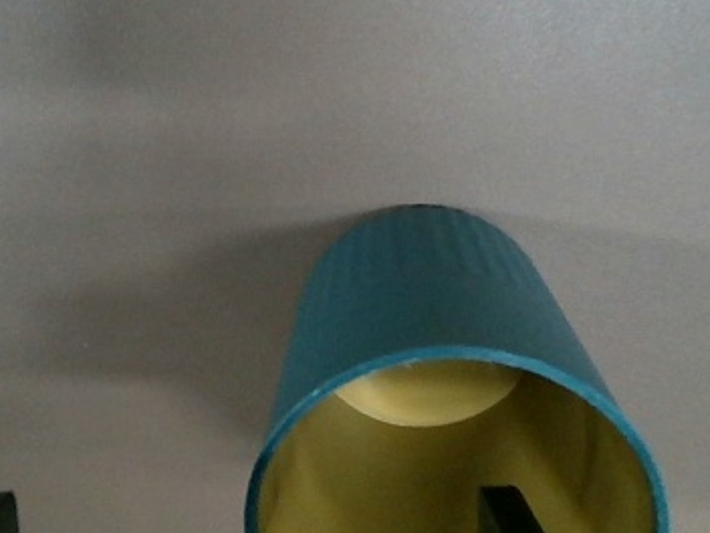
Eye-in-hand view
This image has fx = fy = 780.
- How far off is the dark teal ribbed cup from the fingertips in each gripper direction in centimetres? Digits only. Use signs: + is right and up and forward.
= [+3.7, +4.1, +0.5]
